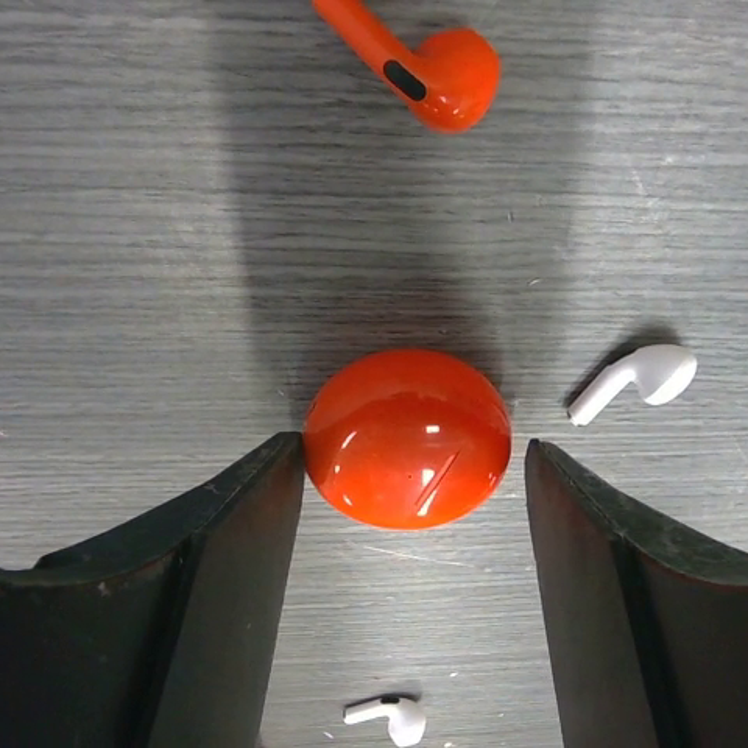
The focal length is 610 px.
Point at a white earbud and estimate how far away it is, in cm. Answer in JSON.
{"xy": [661, 373], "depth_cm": 14.2}
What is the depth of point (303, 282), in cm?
13.1
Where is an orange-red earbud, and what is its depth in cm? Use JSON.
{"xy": [446, 81], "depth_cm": 9.8}
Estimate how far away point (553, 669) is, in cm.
11.6
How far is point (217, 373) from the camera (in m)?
0.143
